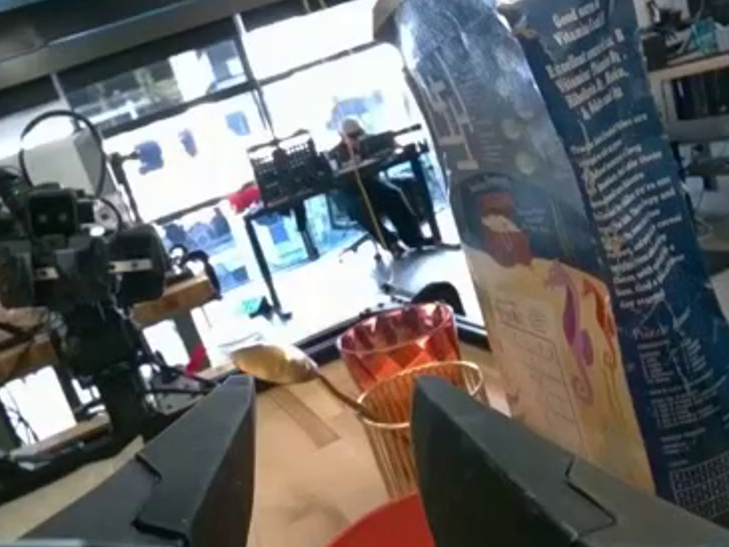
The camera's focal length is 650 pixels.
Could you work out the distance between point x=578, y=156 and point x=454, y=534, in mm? about 247 millimeters
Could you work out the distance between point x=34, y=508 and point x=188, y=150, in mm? about 3587 millimeters
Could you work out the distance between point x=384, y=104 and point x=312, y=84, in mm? about 488 millimeters
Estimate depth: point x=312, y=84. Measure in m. about 4.20 meters
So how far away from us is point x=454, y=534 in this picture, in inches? about 4 inches
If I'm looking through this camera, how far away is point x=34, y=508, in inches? about 26 inches
